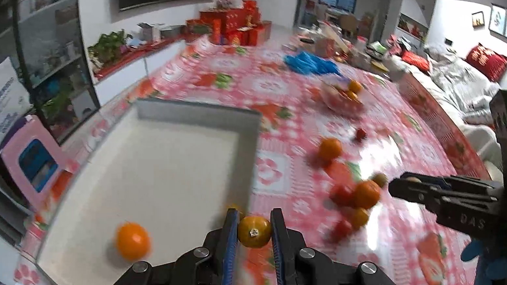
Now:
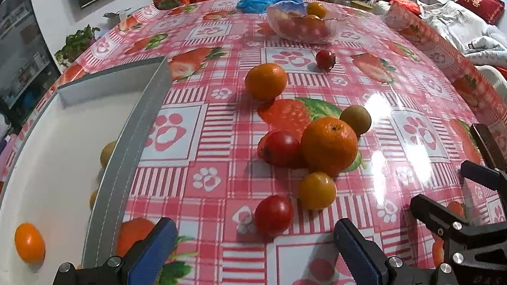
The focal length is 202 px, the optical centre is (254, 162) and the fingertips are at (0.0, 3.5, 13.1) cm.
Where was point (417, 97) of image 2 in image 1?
[415, 164]
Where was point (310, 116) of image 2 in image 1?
[352, 175]
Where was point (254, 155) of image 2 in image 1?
[325, 196]
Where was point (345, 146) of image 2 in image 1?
[376, 197]
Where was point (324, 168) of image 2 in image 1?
[365, 207]
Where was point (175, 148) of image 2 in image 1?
[276, 184]
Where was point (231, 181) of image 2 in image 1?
[315, 210]
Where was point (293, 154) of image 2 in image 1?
[349, 198]
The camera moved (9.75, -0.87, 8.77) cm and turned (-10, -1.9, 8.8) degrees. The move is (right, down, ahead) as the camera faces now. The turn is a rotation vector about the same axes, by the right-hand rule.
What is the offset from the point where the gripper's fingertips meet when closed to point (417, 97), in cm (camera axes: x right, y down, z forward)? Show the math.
Same point in image 1: (415, 164)
Lens distortion: too large to triangulate
Depth ~ 19.4 cm
Right of the camera ~ 21.7 cm
Down from the camera ~ -8.8 cm
Offset = (right, down, depth) - fingertips = (21.7, -8.8, 19.4) - (0.0, 3.5, 13.1) = (21.7, -12.3, 6.3) cm
Between the fingers? no
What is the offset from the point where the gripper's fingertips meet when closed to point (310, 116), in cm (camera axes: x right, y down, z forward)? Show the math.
Same point in image 1: (352, 175)
Lens distortion: too large to triangulate
Depth ~ 16.9 cm
Right of the camera ~ 4.8 cm
Down from the camera ~ -4.1 cm
Offset = (right, down, depth) - fingertips = (4.8, -4.1, 16.9) - (0.0, 3.5, 13.1) = (4.8, -7.6, 3.8) cm
Between the fingers? no
